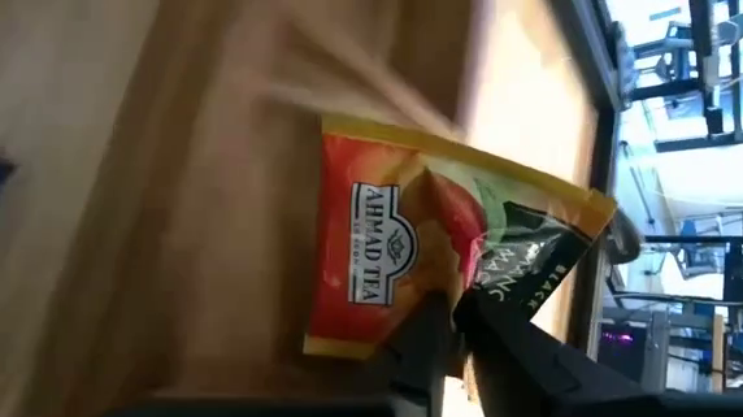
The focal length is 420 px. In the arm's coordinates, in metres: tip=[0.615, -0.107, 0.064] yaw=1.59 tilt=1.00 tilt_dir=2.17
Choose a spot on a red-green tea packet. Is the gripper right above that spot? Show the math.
Red-green tea packet: pixel (390, 247)
Going straight down, the gripper lands at: (463, 307)
Error right in the image ~ -0.014 m
Error up in the image ~ 0.015 m
Image right, in the arm's axes = (cos(yaw), sin(yaw)) = (cos(1.59), sin(1.59)) = (-0.019, 1.000)
Image up, in the arm's axes = (-sin(yaw), cos(yaw)) = (-1.000, -0.019)
Move = error right * image right + error up * image up = -0.014 * (-0.019, 1.000) + 0.015 * (-1.000, -0.019) = (-0.015, -0.014) m
New position = tip + move = (0.615, -0.107) + (-0.015, -0.014) = (0.600, -0.121) m
Distance to move = sqrt((-0.015)**2 + (-0.014)**2) = 0.021 m
Lined up (within 0.02 m)? 0.021 >= 0.02, so no
